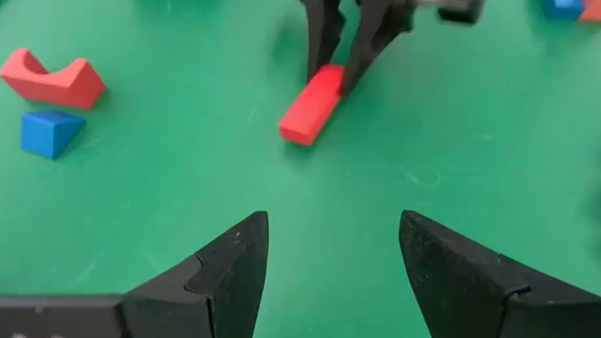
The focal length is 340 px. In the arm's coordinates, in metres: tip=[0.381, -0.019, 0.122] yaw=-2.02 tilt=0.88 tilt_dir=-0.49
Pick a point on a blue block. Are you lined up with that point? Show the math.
Blue block: pixel (49, 131)
Where the gripper would land if it went straight down: (310, 299)
Gap right in the picture ≈ -0.195 m
Gap up in the picture ≈ 0.112 m
Picture right, in the arm's axes = (cos(yaw), sin(yaw)) = (cos(-2.02), sin(-2.02)) = (-0.434, -0.901)
Picture up, in the arm's axes = (-sin(yaw), cos(yaw)) = (0.901, -0.434)
Move = gap right × picture right + gap up × picture up = -0.195 × (-0.434, -0.901) + 0.112 × (0.901, -0.434) = (0.186, 0.127) m
New position = tip + move = (0.381, -0.019) + (0.186, 0.127) = (0.567, 0.108) m
Distance to move = √(0.186² + 0.127²) = 0.225 m
Lined up (within 0.02 m)? 0.225 ≥ 0.02, so no
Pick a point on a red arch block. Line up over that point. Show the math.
Red arch block: pixel (51, 77)
Where the gripper would land if it went straight down: (310, 299)
Gap right in the picture ≈ -0.199 m
Gap up in the picture ≈ 0.153 m
Picture right, in the arm's axes = (cos(yaw), sin(yaw)) = (cos(-2.02), sin(-2.02)) = (-0.434, -0.901)
Picture up, in the arm's axes = (-sin(yaw), cos(yaw)) = (0.901, -0.434)
Move = gap right × picture right + gap up × picture up = -0.199 × (-0.434, -0.901) + 0.153 × (0.901, -0.434) = (0.224, 0.113) m
New position = tip + move = (0.381, -0.019) + (0.224, 0.113) = (0.605, 0.094) m
Distance to move = √(0.224² + 0.113²) = 0.251 m
Already lined up (within 0.02 m)? 0.251 ≥ 0.02, so no
